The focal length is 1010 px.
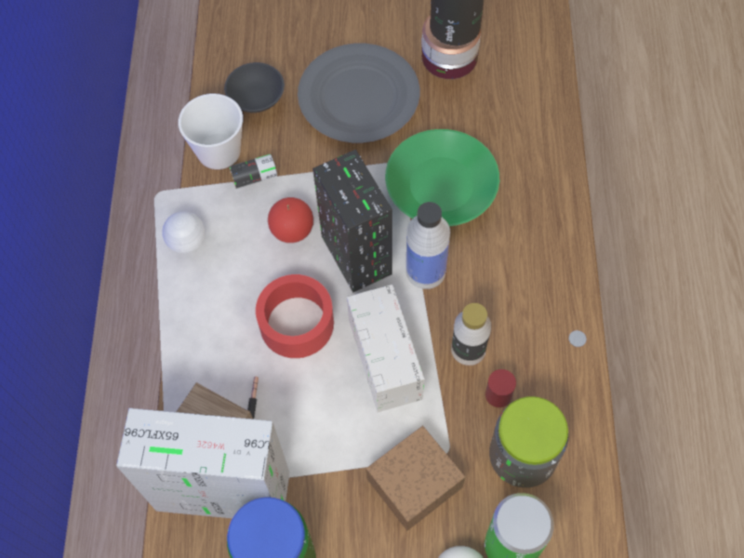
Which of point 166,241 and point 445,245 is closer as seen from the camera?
point 445,245

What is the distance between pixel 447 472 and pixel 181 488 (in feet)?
1.016

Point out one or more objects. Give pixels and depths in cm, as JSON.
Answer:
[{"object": "box", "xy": [415, 477], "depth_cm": 118.9}]

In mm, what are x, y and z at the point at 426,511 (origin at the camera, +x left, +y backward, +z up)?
(-65, -1196, -277)

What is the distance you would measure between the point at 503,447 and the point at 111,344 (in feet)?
3.887

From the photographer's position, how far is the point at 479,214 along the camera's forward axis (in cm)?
137.7

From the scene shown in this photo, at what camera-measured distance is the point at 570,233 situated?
1.388 meters

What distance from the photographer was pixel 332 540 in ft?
3.966

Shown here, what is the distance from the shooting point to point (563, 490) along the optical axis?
1.231 metres

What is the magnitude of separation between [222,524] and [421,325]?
35.9 centimetres

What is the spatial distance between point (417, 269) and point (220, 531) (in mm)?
409

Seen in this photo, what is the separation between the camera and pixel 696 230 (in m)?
2.212

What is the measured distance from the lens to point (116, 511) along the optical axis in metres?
1.960

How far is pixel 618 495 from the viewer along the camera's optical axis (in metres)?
1.227

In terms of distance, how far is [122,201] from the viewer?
7.451ft

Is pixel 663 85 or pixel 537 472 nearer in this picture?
pixel 537 472

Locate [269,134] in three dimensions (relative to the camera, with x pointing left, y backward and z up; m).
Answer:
(0.150, -1.471, 0.211)

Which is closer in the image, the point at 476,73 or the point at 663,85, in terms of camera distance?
the point at 476,73
